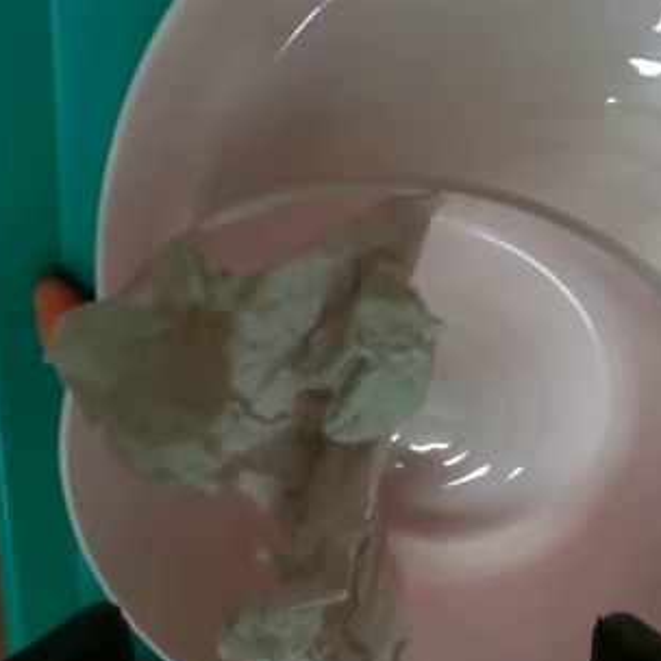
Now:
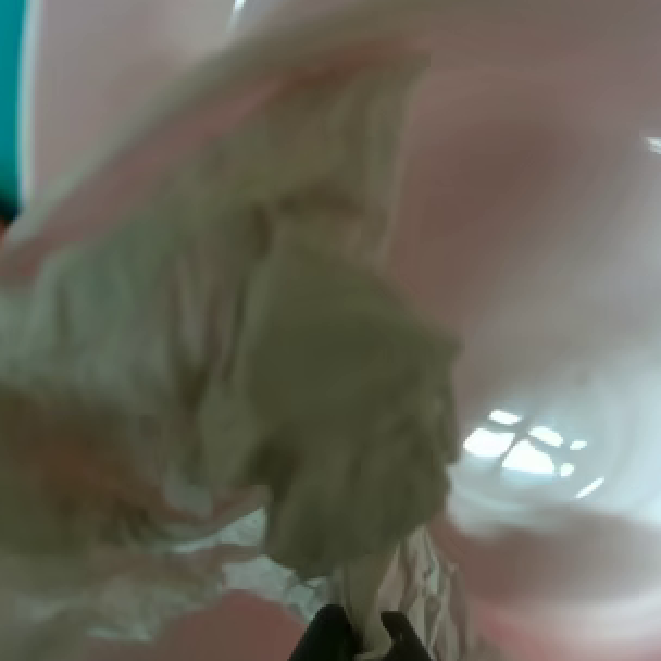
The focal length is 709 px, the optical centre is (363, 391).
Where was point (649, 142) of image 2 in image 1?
[468, 232]
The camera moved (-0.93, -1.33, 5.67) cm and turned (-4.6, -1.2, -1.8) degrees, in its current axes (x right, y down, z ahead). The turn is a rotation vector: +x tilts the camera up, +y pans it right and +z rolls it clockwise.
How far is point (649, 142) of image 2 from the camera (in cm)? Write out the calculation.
Match in image 1: (468, 232)
Lens distortion: small
With the camera's turn undone = (468, 232) rotated by (4.6, 1.2, 1.8) degrees = (492, 174)
Parallax in x = 492 − 649 = -157 px
Pixels from centre = 492 − 363 = 129 px
Depth = (focal length × move right − pixels from centre × move ahead) ÷ parallax = (709 × (-0.93) − 129 × 5.67) ÷ (-157) = (-659.37 − 731.43) ÷ (-157) = -1390.8 ÷ (-157) = 8.9 cm
